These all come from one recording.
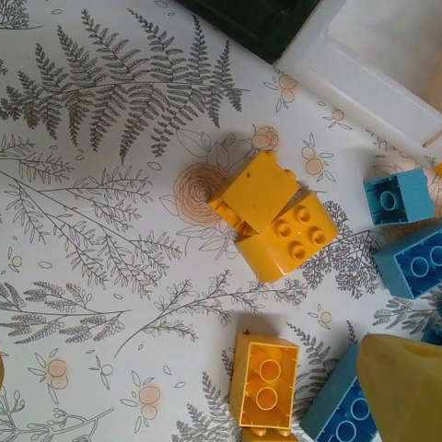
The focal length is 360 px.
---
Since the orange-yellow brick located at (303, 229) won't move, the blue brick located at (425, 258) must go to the left in the image to meet it.
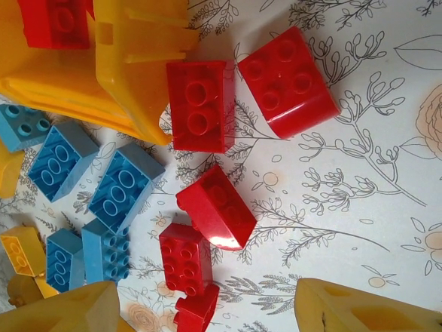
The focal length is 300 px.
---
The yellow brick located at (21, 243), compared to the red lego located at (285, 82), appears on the left side in the image.
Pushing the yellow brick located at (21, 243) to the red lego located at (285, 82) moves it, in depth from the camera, closer
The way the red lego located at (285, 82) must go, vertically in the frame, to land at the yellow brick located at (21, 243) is down.
